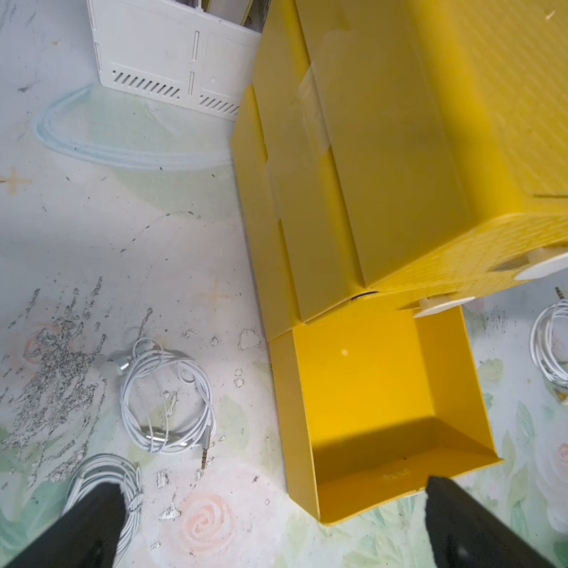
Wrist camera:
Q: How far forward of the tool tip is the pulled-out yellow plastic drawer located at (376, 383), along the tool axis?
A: 19.5 centimetres.
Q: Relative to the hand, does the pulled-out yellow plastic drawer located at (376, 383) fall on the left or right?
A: Right.
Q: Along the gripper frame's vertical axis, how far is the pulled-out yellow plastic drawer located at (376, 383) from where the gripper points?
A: Down by 12.8 centimetres.
